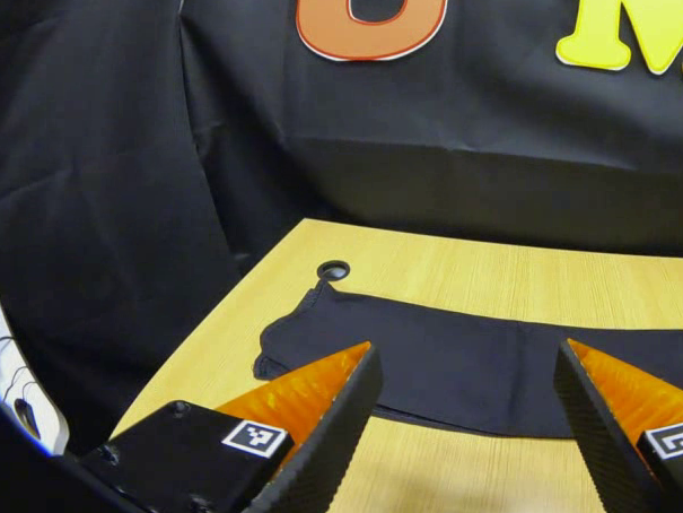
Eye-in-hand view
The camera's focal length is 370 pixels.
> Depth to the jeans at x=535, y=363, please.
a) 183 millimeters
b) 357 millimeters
b
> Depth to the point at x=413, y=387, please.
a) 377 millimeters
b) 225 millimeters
a
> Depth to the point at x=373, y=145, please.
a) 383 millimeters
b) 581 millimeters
b
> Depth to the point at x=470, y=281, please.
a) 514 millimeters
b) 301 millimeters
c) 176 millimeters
a
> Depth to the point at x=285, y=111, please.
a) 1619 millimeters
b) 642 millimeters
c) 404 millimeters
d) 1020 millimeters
b
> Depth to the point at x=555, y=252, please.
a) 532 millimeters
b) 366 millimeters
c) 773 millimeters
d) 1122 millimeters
a
